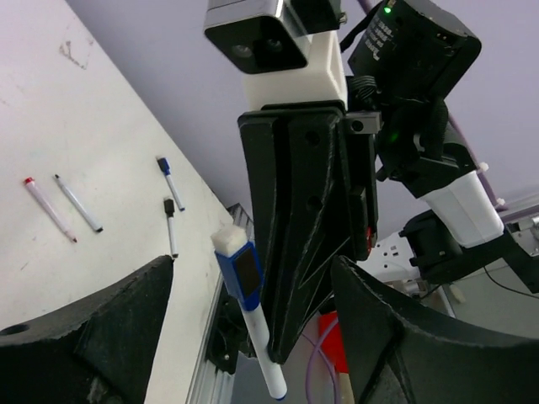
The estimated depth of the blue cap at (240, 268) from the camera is 13.3 centimetres.
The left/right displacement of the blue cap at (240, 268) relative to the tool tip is 0.6 centimetres to the left.
